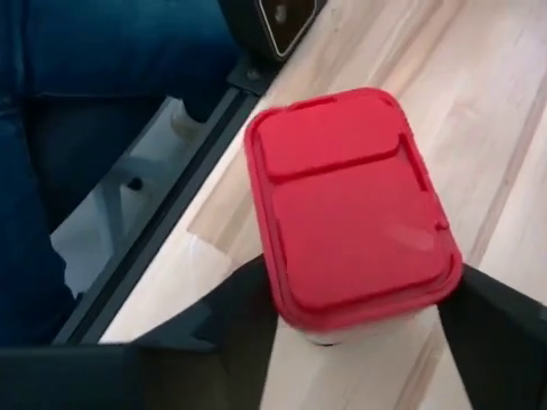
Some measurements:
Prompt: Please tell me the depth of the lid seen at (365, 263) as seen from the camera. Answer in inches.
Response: about 3.3 inches

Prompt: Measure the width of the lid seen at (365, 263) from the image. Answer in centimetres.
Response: about 4.3 centimetres

